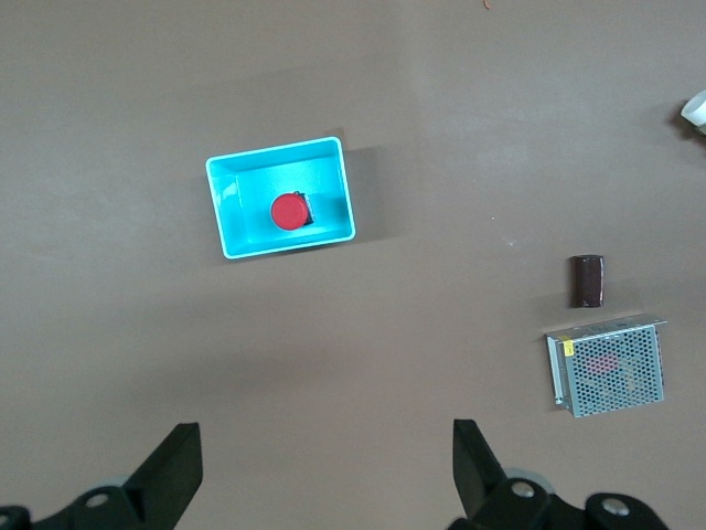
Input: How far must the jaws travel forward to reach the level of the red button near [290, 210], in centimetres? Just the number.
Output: 29.1
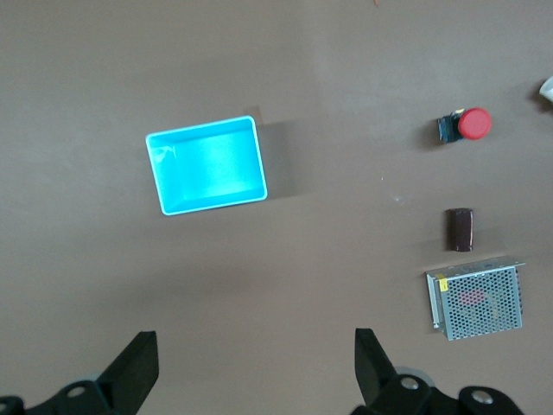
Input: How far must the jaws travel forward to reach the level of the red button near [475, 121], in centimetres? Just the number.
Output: 26.3
